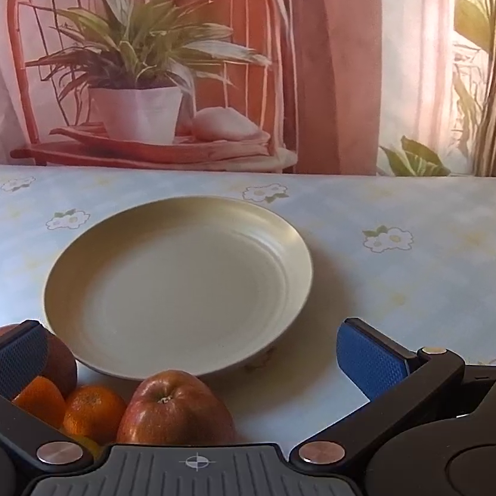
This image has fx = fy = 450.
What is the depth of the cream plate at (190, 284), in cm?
32.8
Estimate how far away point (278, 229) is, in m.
0.355
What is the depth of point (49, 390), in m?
0.205
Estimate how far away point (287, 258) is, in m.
0.339
